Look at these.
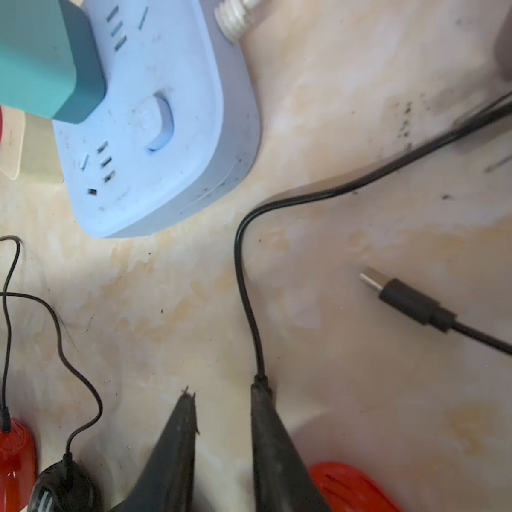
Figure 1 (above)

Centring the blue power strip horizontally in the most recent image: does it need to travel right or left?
right
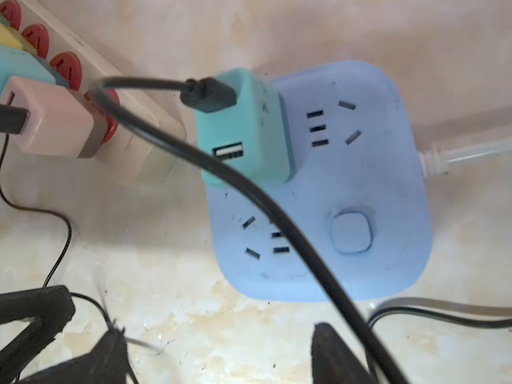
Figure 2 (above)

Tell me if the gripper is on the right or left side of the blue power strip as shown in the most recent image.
left
